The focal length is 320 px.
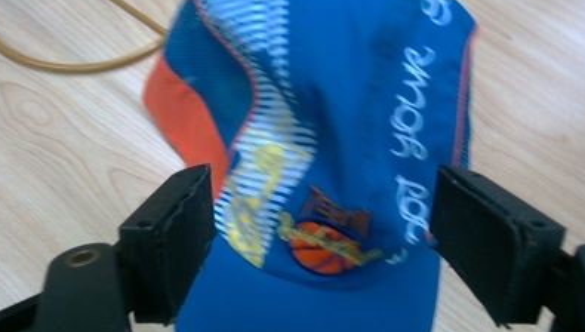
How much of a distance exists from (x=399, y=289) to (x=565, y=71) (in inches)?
9.18

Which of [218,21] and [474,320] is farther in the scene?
[474,320]

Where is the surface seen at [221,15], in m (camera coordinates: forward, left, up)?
(0.134, 0.030, 0.063)

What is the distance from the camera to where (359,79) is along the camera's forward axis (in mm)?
120

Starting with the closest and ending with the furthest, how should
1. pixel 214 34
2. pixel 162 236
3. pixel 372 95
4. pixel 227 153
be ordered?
pixel 162 236 < pixel 372 95 < pixel 214 34 < pixel 227 153

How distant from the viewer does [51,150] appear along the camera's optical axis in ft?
0.66

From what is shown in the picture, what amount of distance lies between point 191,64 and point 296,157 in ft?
0.27

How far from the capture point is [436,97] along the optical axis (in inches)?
5.16

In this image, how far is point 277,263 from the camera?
0.494 ft

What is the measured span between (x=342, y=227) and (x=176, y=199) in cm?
7.2

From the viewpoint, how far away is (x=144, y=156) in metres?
0.20

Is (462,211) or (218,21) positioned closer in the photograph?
(462,211)

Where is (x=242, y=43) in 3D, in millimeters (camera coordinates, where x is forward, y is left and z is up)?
(132, 21, 50)

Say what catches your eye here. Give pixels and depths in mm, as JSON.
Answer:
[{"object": "cap", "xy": [331, 134], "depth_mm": 122}]

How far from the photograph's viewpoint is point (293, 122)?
5.29 inches

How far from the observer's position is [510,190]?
21.9 cm

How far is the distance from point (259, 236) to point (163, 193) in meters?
0.08

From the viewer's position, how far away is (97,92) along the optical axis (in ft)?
0.71
